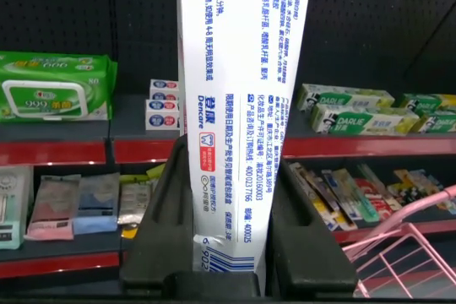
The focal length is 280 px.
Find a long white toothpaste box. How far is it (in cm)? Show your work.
Position in the image: (161, 109)
Opposite edges: (162, 100), (162, 129)
Size in the image = 129 − 100 = 29 px
True size ≈ 5.4 cm
Distance = focal length × true size / size in the image = 280 × 5.4 / 29 = 52.1 cm
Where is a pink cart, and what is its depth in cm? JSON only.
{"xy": [409, 273], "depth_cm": 122.4}
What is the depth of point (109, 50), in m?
0.687
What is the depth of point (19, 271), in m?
0.754
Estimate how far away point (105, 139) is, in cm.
49.2
